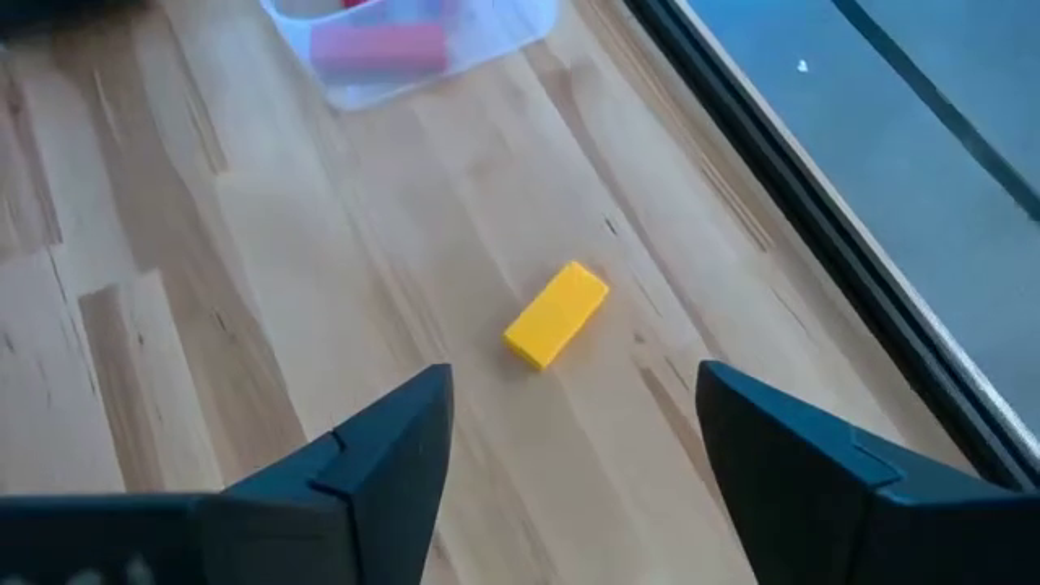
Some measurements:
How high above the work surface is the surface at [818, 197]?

0.6 inches

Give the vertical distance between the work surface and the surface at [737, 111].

0.7 inches

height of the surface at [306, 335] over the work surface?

0.0 inches

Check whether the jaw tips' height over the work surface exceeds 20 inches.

no

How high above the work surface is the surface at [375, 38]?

0.8 inches

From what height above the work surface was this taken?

11.6 inches

